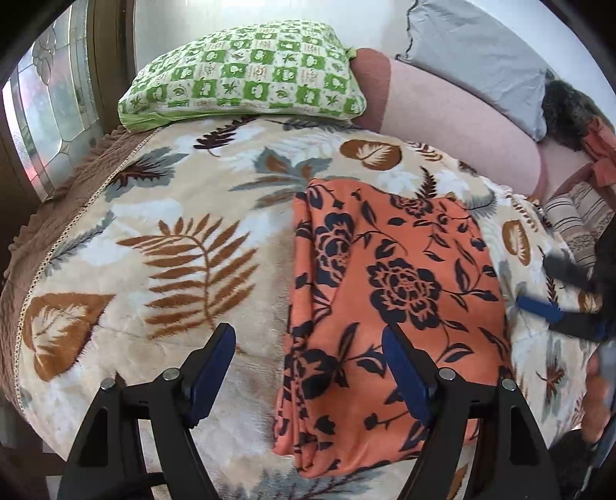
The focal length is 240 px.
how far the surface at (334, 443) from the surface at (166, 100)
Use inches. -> 21.3 inches
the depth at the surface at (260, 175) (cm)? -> 31.4 centimetres
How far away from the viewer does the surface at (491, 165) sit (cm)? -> 51.2 centimetres
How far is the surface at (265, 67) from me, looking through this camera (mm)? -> 322 millimetres
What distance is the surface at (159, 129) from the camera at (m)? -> 0.362 metres
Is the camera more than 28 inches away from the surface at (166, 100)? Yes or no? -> no
